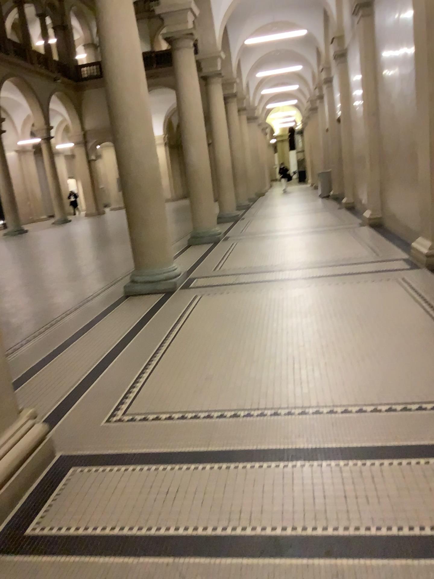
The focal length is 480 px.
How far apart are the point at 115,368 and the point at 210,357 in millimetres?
769

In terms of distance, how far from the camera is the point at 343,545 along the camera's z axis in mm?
1802

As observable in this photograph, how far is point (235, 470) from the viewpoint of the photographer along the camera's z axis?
2.32 metres

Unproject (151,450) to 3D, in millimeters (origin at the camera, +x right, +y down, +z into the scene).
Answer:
(-346, 893, 2574)

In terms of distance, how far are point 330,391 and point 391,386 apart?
1.24 ft

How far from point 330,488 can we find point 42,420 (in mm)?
1849

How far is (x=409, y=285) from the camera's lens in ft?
15.6

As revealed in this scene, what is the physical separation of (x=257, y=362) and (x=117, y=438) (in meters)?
1.27

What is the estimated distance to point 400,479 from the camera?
82.8 inches

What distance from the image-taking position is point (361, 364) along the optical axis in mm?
3389

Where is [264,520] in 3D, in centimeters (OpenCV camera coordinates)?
(20, 96, 194)

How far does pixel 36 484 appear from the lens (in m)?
2.39

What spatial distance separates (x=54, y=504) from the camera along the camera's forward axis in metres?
2.23

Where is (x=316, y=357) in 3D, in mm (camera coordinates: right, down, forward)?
(748, 552, 3580)

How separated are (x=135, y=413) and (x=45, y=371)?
130 centimetres

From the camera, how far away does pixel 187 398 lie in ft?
10.4

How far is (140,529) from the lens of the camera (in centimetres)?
198

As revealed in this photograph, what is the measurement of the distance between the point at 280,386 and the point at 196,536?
4.63 feet
